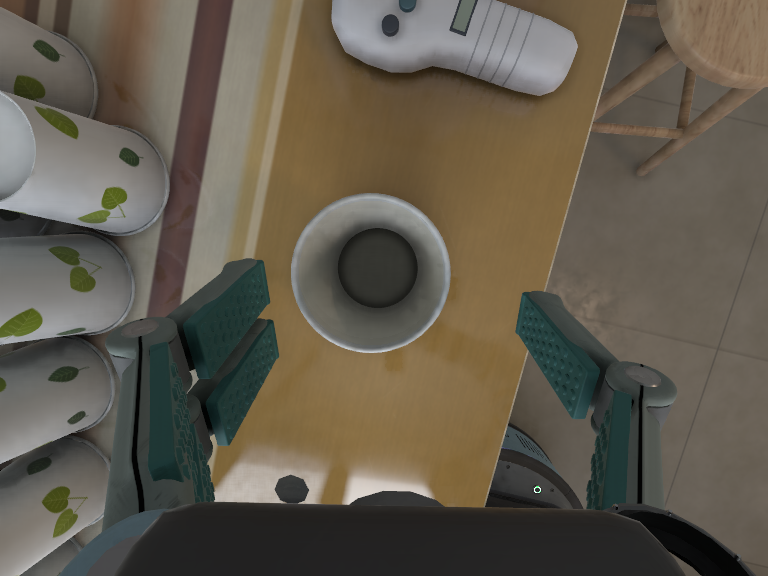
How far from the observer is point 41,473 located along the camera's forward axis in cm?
22.2

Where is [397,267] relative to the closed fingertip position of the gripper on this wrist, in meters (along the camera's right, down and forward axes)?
(0.005, -0.026, 0.097)

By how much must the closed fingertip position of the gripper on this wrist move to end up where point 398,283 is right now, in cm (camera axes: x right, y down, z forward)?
(0.6, -1.6, 9.8)

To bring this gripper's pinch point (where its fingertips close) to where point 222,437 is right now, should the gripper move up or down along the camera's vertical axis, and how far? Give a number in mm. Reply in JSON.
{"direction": "down", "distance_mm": 32}

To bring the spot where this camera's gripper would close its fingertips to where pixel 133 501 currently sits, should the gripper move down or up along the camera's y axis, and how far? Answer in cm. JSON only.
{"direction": "down", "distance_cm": 1.8}

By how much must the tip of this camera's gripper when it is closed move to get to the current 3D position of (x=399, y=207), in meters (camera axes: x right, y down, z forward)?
(0.003, -0.050, 0.027)

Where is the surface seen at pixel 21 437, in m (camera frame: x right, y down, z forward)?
(-0.202, 0.083, 0.195)

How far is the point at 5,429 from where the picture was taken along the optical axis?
0.609 ft

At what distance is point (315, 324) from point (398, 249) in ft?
0.293

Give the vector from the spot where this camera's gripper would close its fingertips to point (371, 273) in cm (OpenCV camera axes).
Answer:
(-1.2, -2.3, 9.8)

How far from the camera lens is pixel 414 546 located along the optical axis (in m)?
0.019

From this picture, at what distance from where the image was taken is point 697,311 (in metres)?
0.972

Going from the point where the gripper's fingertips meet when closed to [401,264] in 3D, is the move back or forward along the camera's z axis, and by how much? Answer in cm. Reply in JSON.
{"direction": "forward", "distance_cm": 9.6}

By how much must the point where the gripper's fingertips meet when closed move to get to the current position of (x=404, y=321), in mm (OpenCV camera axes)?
(7, 5, 54)

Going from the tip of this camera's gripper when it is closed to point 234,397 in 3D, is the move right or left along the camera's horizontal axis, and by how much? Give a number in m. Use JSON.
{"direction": "left", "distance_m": 0.051}

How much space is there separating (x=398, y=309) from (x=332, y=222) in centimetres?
7.1

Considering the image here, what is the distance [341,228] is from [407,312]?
2.35 inches

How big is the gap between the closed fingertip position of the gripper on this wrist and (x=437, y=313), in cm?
3.3

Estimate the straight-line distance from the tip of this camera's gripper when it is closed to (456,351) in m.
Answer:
0.121

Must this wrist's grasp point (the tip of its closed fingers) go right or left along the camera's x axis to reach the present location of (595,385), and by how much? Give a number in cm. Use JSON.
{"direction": "right", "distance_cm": 5.3}
